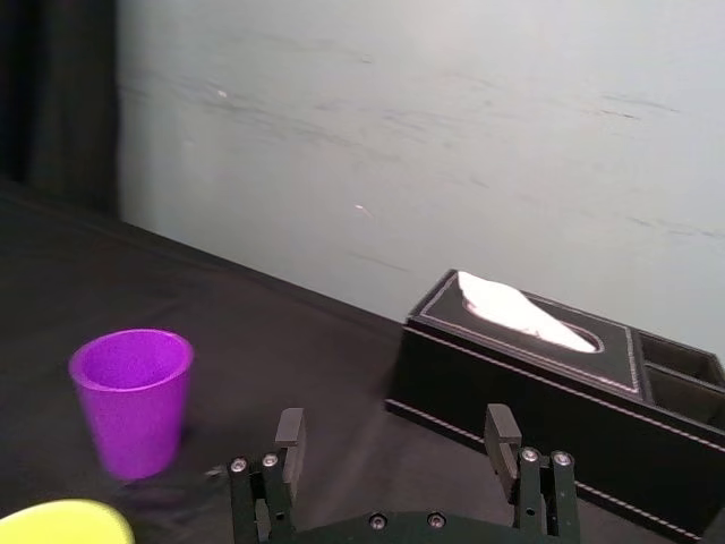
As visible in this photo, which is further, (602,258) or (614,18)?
(602,258)

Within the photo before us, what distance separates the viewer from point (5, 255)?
519mm

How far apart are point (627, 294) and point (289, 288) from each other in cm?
48.1

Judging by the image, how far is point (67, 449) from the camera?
11.76 inches

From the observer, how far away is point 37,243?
55.8cm

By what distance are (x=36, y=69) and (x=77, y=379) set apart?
795 millimetres

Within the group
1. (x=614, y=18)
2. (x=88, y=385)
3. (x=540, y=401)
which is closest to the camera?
(x=88, y=385)

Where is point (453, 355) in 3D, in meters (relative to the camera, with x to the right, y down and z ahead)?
(0.066, 0.058, 0.339)

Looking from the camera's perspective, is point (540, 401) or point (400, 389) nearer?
point (540, 401)

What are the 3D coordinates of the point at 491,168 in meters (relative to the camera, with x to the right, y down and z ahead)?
(0.186, -0.166, 0.667)

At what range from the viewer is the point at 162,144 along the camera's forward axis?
36.80 inches

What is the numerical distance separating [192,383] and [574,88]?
58.6 centimetres

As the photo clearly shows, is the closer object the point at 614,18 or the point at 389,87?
the point at 614,18

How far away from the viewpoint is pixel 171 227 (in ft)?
3.280

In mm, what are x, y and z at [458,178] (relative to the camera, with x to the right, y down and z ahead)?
(142, -156, 692)

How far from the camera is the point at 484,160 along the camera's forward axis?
66.7 centimetres

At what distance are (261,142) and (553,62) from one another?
0.507 meters

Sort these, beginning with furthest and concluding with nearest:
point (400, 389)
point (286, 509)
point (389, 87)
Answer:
point (389, 87)
point (400, 389)
point (286, 509)

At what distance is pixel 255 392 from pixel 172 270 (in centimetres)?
25.0

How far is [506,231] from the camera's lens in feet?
2.250

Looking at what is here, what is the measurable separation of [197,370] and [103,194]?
620 millimetres

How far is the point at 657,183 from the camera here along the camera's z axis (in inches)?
22.98

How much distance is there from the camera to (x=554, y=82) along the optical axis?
0.597 m
